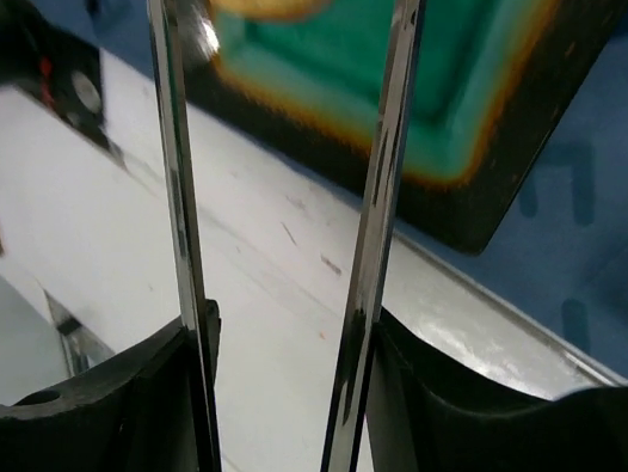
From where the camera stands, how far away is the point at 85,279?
24.50 inches

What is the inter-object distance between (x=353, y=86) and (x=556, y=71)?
92mm

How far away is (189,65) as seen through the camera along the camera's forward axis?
0.903ft

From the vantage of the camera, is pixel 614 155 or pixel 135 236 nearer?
pixel 614 155

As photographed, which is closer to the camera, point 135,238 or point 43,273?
point 135,238

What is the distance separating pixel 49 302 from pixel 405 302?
0.68 meters

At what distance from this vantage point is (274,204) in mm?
325

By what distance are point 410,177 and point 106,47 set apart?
0.839 feet

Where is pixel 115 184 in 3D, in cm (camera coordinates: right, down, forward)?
(-19.2, -4.9, 45.0)

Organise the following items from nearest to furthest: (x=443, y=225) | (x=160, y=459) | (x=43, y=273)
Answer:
(x=160, y=459)
(x=443, y=225)
(x=43, y=273)

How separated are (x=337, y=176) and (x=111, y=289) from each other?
1.453 feet

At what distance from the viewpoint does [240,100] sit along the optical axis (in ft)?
0.89

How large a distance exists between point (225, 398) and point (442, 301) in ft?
1.16

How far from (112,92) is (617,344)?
0.38 metres

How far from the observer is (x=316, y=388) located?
41.1cm

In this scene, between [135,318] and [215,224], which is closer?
[215,224]

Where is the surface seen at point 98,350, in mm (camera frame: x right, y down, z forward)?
(-339, 180, 728)

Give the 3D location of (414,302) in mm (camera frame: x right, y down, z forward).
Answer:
(62, 41, 291)

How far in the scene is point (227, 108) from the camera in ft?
0.91

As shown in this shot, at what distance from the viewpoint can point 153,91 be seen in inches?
13.56

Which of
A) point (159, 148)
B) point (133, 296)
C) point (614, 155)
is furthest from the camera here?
point (133, 296)

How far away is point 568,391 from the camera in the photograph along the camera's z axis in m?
0.26

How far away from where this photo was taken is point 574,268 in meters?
0.22
